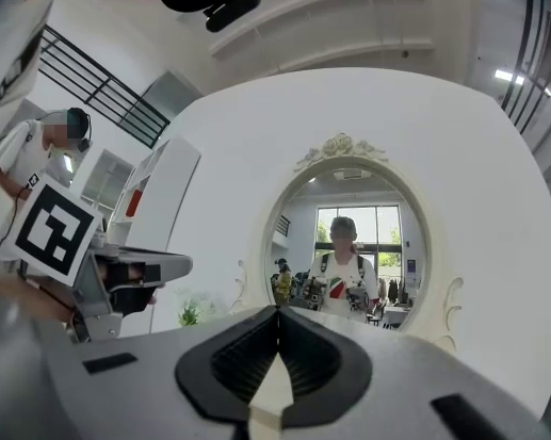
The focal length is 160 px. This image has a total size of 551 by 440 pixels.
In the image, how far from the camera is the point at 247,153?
0.776 meters

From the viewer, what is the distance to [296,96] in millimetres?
818

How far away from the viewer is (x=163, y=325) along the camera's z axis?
2.150ft

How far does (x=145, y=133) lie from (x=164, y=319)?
3.822m

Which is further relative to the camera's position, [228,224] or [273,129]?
[273,129]

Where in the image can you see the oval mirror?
(351, 242)

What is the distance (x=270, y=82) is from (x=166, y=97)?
4.032 meters

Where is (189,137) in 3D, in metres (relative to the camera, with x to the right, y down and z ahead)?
(-0.899, -0.864, 1.476)

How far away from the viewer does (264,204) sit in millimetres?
572

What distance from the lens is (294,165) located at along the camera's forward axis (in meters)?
0.540

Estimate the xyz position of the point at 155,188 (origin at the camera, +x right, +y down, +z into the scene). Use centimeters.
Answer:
(-71.5, -19.6, 82.4)

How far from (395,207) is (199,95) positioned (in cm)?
554.5

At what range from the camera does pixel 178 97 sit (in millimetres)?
3452

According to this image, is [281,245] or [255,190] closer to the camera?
[281,245]

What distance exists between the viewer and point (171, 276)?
165 millimetres

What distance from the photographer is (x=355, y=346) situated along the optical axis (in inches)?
2.08

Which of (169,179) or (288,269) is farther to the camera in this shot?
(169,179)

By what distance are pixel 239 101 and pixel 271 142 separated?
0.879m
